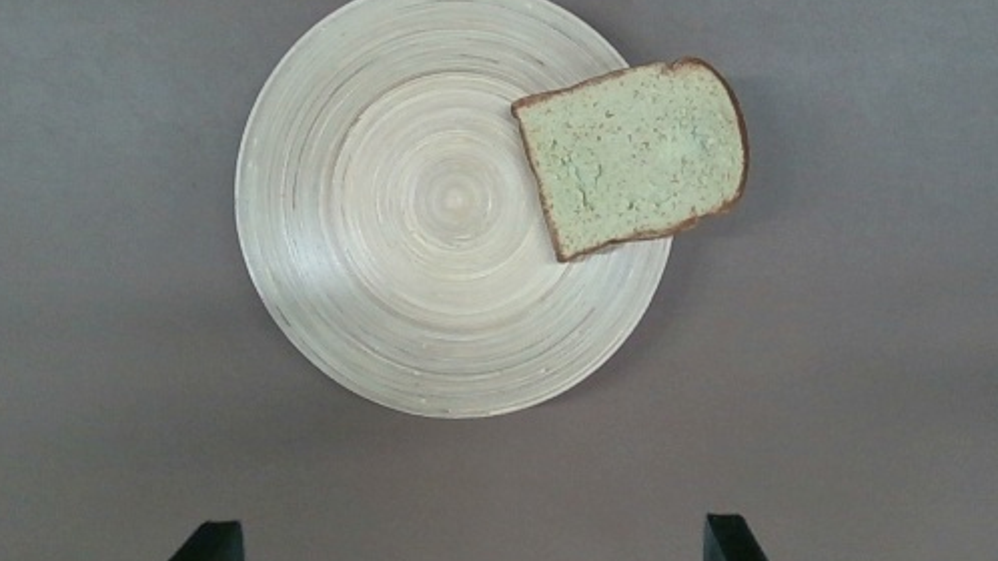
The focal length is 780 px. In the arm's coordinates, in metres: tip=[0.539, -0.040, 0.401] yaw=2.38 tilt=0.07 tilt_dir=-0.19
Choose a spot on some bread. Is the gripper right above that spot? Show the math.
Bread: at (638, 149)
Going straight down, the gripper lands at: (546, 255)
Offset right in the image ≈ 0.061 m
Offset up in the image ≈ 0.075 m
Image right, in the arm's axes = (cos(yaw), sin(yaw)) = (cos(2.38), sin(2.38)) = (-0.724, 0.690)
Image up, in the arm's axes = (-sin(yaw), cos(yaw)) = (-0.690, -0.724)
Move = offset right × image right + offset up × image up = 0.061 × (-0.724, 0.690) + 0.075 × (-0.690, -0.724) = (-0.096, -0.012) m
Goal = tip + move = (0.539, -0.040) + (-0.096, -0.012) = (0.443, -0.052) m
Distance to move = √((-0.096)² + (-0.012)²) = 0.097 m
Lined up (within 0.02 m)? 0.097 ≥ 0.02, so no
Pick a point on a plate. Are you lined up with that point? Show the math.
Plate: at (393, 231)
Going straight down, the gripper lands at: (546, 255)
Offset right in the image ≈ -0.111 m
Offset up in the image ≈ 0.018 m
Image right, in the arm's axes = (cos(yaw), sin(yaw)) = (cos(2.38), sin(2.38)) = (-0.724, 0.690)
Image up, in the arm's axes = (-sin(yaw), cos(yaw)) = (-0.690, -0.724)
Move = offset right × image right + offset up × image up = -0.111 × (-0.724, 0.690) + 0.018 × (-0.690, -0.724) = (0.068, -0.090) m
Goal = tip + move = (0.539, -0.040) + (0.068, -0.090) = (0.607, -0.130) m
Distance to move = √(0.068² + (-0.090)²) = 0.113 m
Lined up (within 0.02 m)? 0.113 ≥ 0.02, so no
